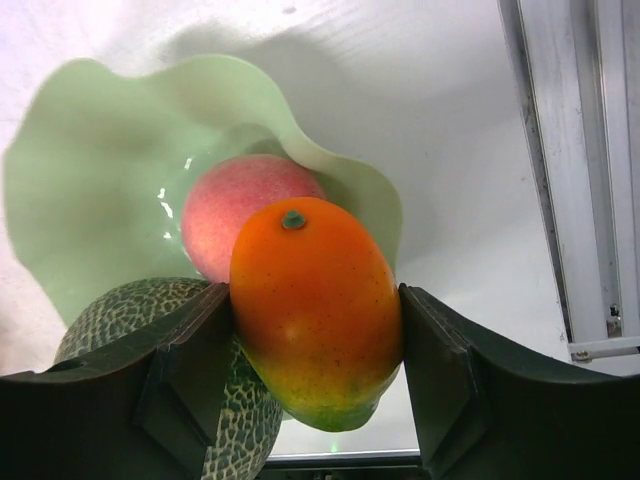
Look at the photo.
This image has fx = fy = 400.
does the surface at [496, 444] exceed 4.5 cm in distance from the camera
(A) No
(B) Yes
(B) Yes
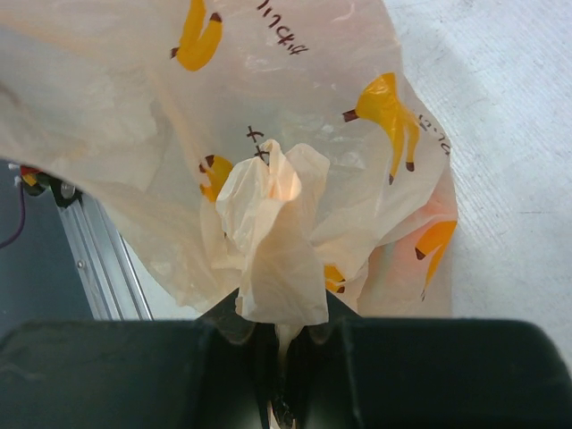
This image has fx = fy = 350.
does the surface at [62, 251] exceed 80 cm in distance from the camera
(A) No
(B) Yes
(A) No
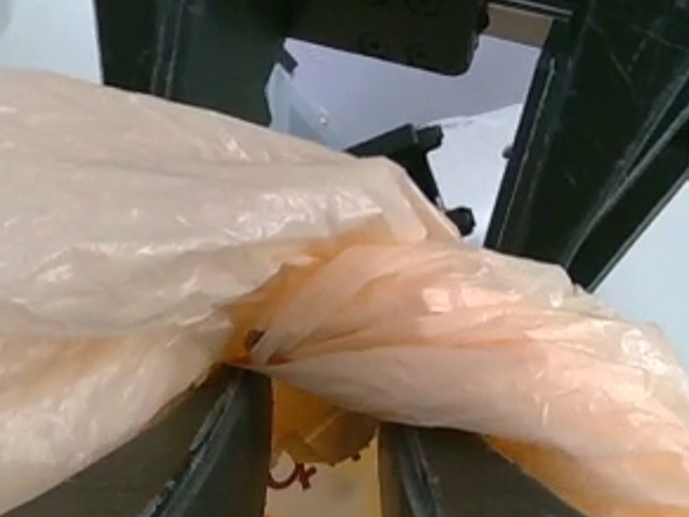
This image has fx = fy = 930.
does the surface at [123, 489] exceed 5.3 cm in distance from the camera
(A) No
(B) Yes
(B) Yes
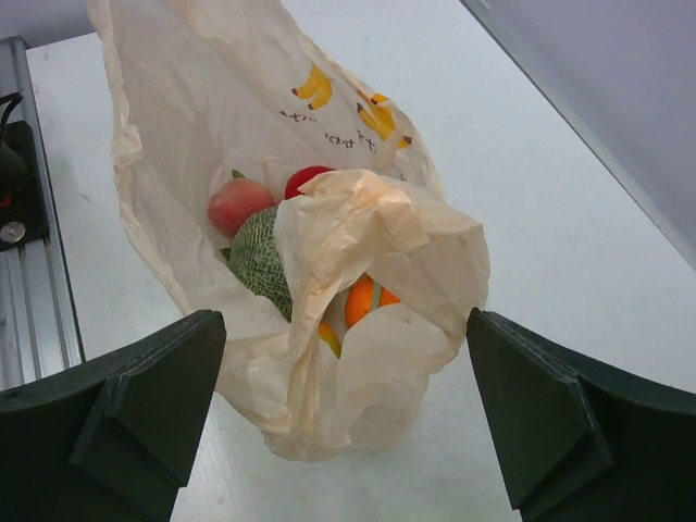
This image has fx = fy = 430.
does the surface at [360, 487] exceed 20 cm in distance from the camera
(A) No
(B) Yes
(B) Yes
